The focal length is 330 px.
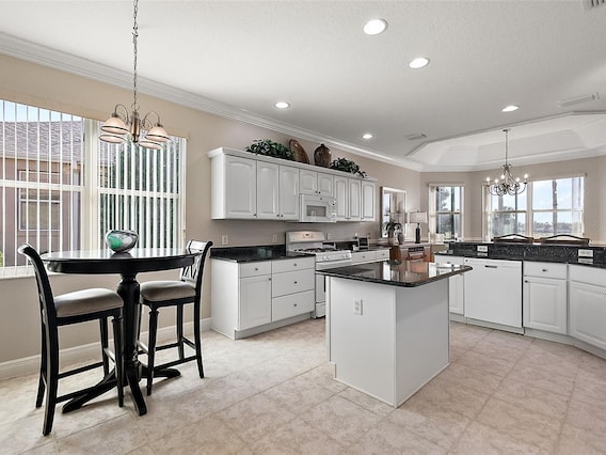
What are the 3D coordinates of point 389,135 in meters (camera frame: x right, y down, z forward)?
(1.40, -1.50, 5.39)

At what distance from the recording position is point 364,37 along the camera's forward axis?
263 cm

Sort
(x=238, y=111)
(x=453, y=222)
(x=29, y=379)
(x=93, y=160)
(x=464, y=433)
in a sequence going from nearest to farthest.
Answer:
(x=464, y=433) → (x=29, y=379) → (x=93, y=160) → (x=238, y=111) → (x=453, y=222)

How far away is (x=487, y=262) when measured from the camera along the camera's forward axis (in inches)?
157

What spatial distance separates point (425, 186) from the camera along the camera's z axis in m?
7.86

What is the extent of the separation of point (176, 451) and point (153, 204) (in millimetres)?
2410

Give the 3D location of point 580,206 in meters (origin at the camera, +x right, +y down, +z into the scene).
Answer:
(5.32, -0.40, 6.48)

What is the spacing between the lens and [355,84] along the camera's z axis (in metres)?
3.50

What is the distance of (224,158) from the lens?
3.72m

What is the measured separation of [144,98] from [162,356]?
2.59 meters

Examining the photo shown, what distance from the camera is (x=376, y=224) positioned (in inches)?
262

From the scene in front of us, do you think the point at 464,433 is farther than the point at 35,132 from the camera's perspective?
No

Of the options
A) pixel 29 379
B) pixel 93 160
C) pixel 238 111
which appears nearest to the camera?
pixel 29 379

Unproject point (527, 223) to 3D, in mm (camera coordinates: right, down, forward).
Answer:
(4768, -79, 7159)

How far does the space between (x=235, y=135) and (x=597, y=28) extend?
3517 millimetres

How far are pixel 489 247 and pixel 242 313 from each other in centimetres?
305

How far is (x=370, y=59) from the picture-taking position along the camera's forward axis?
2.96 meters

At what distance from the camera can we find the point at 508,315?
3.84 meters

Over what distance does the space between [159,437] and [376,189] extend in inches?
220

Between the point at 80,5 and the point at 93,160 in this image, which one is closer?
the point at 80,5

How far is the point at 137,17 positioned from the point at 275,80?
1369 millimetres

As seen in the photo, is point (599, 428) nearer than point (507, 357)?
Yes

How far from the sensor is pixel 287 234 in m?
4.76
